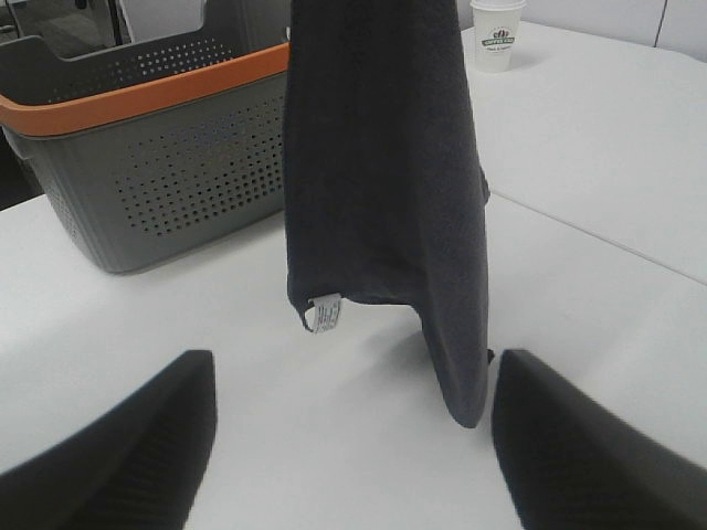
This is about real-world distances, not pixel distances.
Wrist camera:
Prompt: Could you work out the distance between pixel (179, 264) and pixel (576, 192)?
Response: about 0.367 m

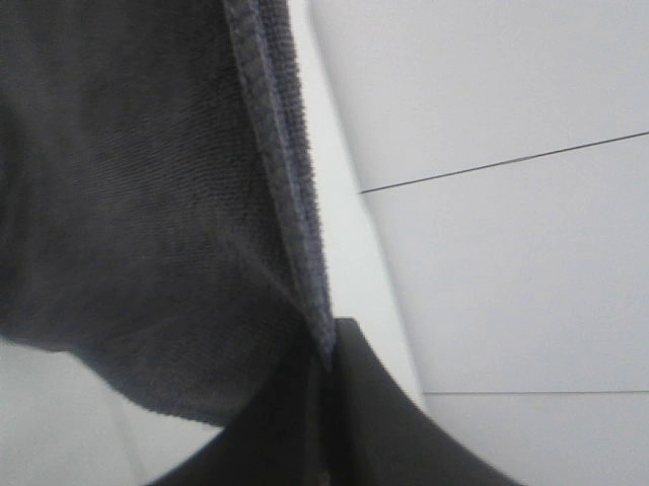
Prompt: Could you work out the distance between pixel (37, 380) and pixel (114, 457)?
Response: about 0.079 m

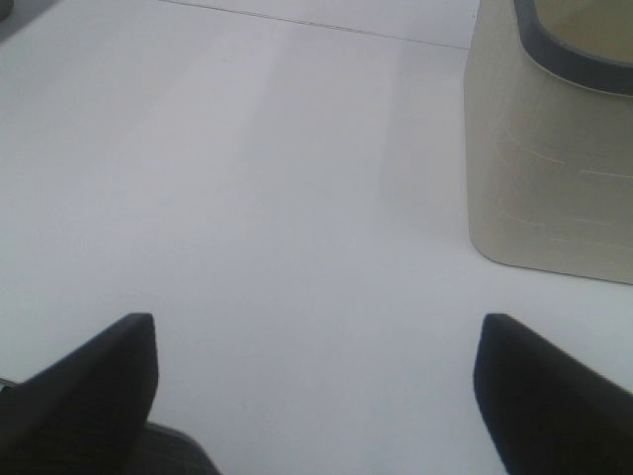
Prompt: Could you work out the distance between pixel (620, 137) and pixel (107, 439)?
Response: about 0.340 m

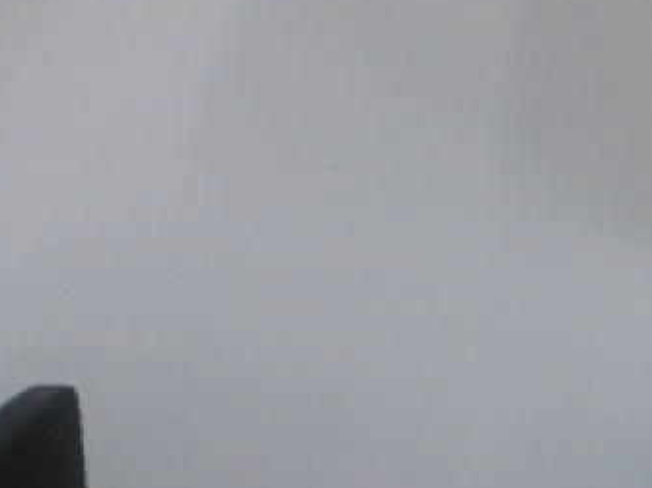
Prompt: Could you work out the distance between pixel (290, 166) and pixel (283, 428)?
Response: about 0.143 m

